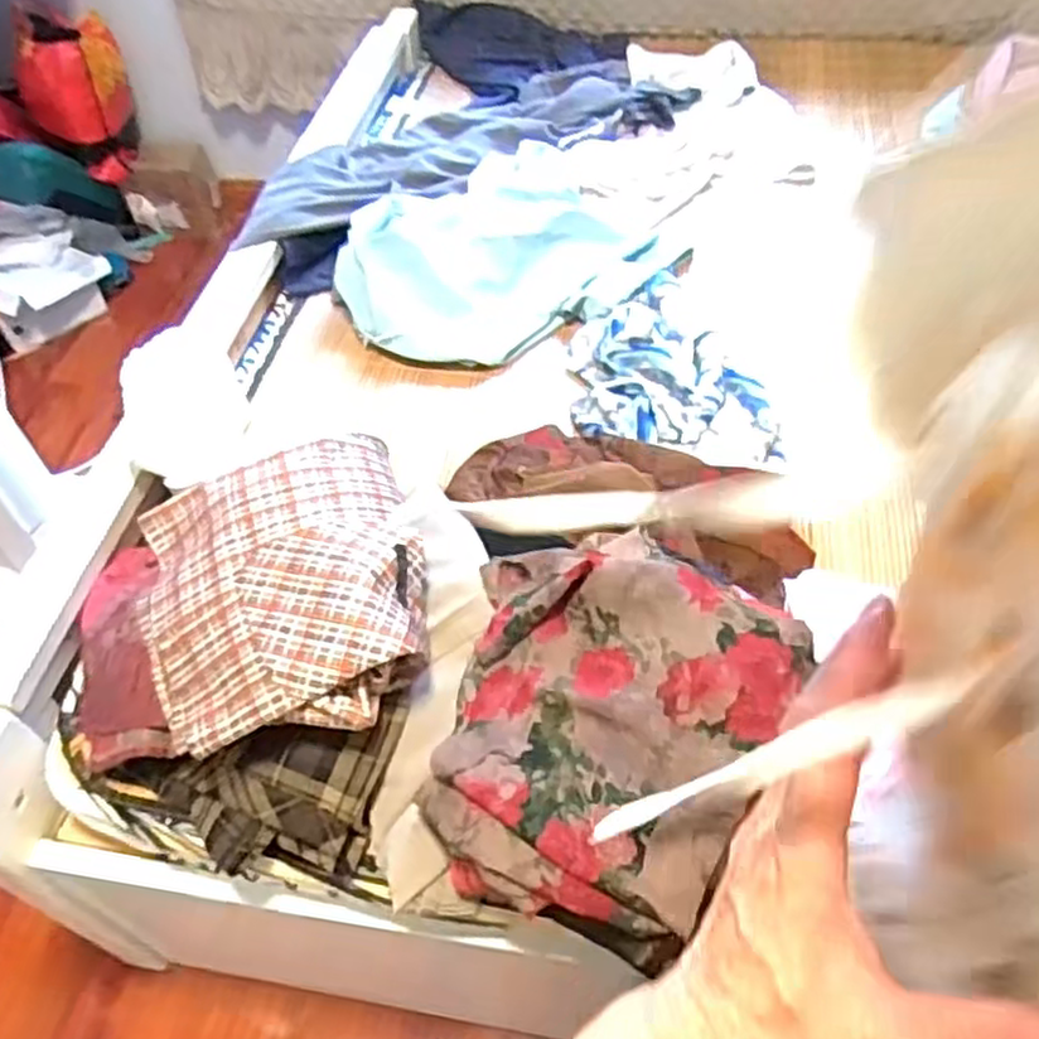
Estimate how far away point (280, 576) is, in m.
0.701
